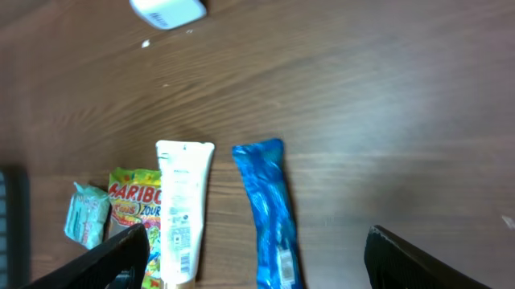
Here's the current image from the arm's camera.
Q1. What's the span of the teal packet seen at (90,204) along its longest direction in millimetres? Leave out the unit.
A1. 101

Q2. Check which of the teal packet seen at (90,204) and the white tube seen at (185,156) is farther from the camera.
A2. teal packet

